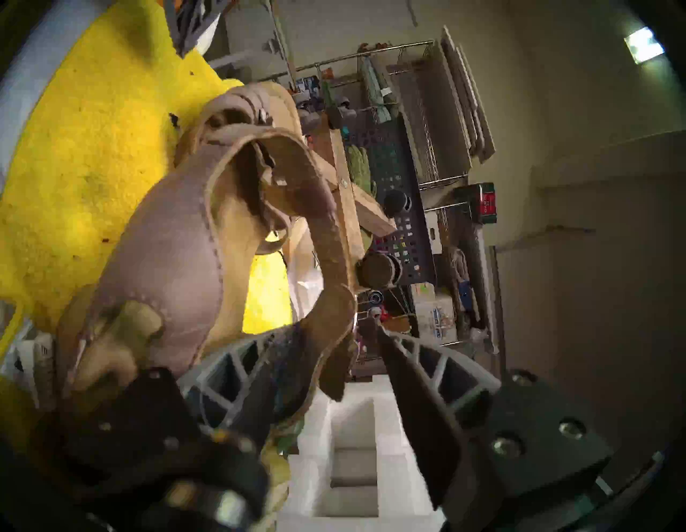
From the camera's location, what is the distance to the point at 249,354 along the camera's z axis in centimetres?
9.0

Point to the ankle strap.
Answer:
[326,237]

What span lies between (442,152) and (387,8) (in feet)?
5.747

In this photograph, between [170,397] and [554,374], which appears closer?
[170,397]

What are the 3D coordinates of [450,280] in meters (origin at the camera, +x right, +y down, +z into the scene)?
(0.954, 0.183, 2.200)

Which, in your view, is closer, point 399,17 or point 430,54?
point 430,54

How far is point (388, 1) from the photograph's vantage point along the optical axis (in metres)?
2.306

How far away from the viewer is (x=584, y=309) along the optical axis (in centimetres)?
207.2

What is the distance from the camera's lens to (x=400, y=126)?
2.295 feet

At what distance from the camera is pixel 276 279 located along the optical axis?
0.277m

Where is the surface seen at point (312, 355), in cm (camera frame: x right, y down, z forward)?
(-1.1, 3.8, 10.2)

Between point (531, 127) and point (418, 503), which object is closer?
point (418, 503)

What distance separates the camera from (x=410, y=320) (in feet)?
7.186

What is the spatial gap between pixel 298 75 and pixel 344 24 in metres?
0.875

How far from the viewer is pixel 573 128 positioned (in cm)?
190.6

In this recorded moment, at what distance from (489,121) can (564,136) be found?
0.734 meters

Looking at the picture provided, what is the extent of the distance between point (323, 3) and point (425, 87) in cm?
156.9

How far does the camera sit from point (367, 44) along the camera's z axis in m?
2.377
